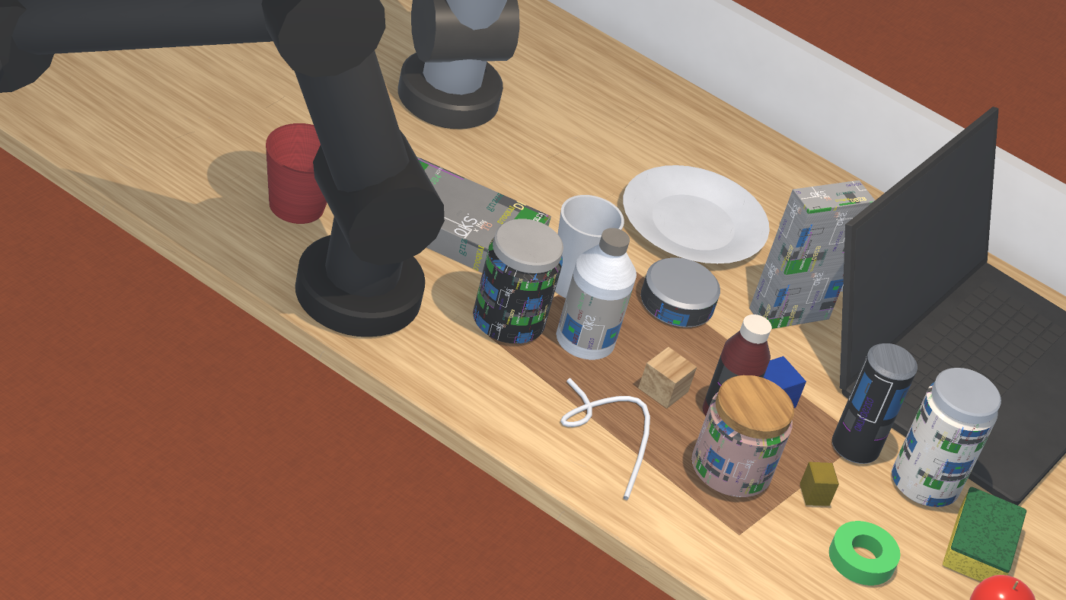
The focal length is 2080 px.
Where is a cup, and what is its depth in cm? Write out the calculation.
Position in the image: (294, 173)
Edges: (289, 124), (300, 223)
Size in the image = √((300 − 289)² + (223 − 124)²) = 100 px
Actual size ≈ 11.1 cm
Distance = focal length × actual size ÷ size in the image = 2080 × 11.1 ÷ 100 = 230.9 cm
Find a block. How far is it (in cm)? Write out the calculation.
Position in the image: (667, 377)
Edges: (652, 398), (682, 356)
Size in the image = √((682 − 652)² + (398 − 356)²) = 52 px
Actual size ≈ 5.4 cm
Distance = focal length × actual size ÷ size in the image = 2080 × 5.4 ÷ 52 = 216.0 cm
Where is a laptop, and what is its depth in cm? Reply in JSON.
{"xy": [957, 308], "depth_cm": 241.7}
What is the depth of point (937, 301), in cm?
240.9
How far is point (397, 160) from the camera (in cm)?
208.7
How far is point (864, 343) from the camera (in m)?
2.278
